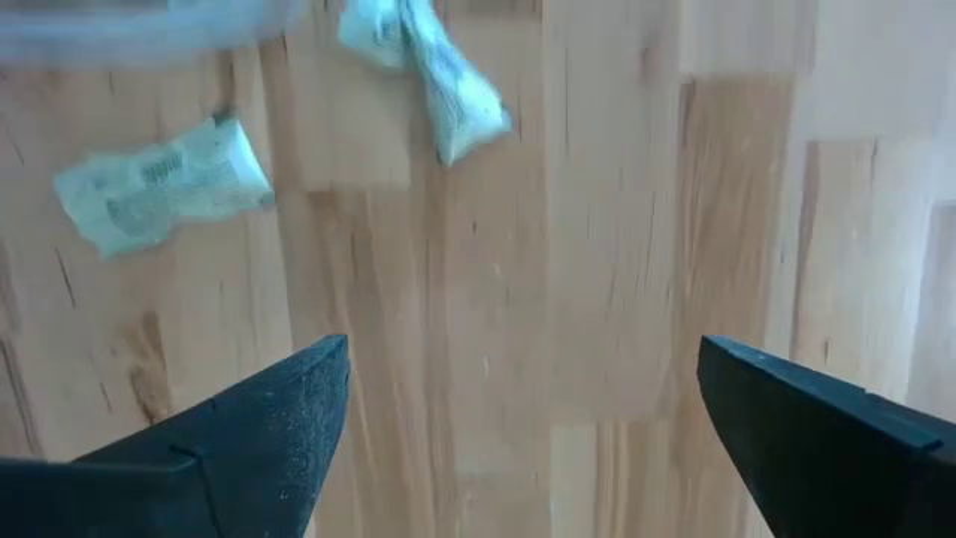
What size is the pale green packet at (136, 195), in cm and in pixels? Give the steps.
Real size ≈ 5.9 cm
Opposite edges: (72, 219), (252, 153)
Apparent size = √((252 − 72)² + (219 − 153)²) = 192 px
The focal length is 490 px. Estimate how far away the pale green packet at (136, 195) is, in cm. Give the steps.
Distance = focal length × real size ÷ apparent size = 490 × 5.9 ÷ 192 = 15.1 cm
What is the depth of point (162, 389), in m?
0.166
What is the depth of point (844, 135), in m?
0.161
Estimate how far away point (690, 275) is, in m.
0.168
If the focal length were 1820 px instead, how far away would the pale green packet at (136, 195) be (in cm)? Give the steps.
Distance = focal length × real size ÷ apparent size = 1820 × 5.9 ÷ 192 = 55.9 cm
